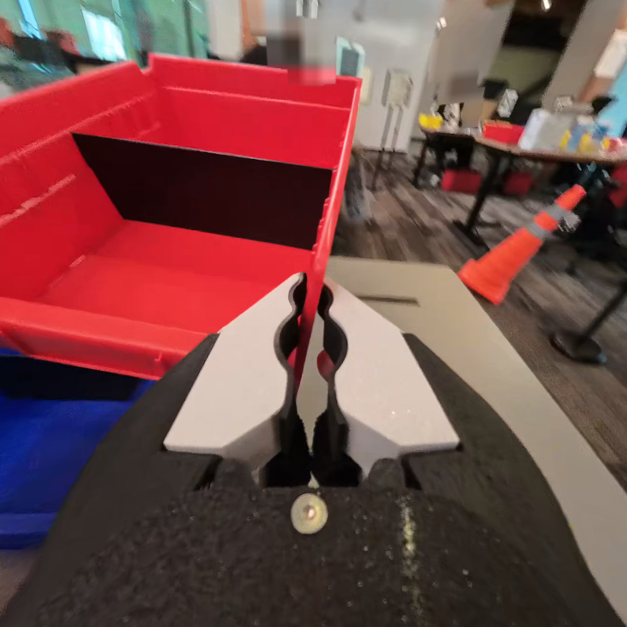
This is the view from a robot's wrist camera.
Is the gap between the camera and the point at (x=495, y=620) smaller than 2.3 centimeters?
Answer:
no
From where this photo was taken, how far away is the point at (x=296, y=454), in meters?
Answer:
It's roughly 0.30 meters from the lens.
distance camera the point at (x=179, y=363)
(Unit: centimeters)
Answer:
Looks like 8 centimeters.
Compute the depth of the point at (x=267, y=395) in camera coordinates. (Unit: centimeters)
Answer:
Roughly 8 centimeters.
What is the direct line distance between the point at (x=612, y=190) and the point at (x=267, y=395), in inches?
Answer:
roughly 119 inches
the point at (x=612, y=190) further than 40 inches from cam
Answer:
yes
